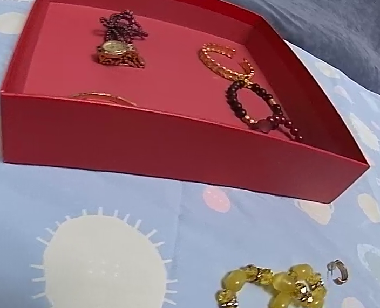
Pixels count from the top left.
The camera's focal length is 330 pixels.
the surface at (223, 157) depth from viewpoint ... 0.192 m
straight-line distance the red box at (168, 150) to the surface at (70, 191) ... 0.056 m
closer one (the red box at (168, 150), the surface at (86, 270)) ... the surface at (86, 270)
the surface at (70, 191) depth (from camera) ... 0.166 m
distance the surface at (340, 72) to the surface at (312, 212) ... 0.415 m
the surface at (312, 212) vs the surface at (340, 72) farther ... the surface at (340, 72)
depth reading for the surface at (315, 173) ... 0.218 m
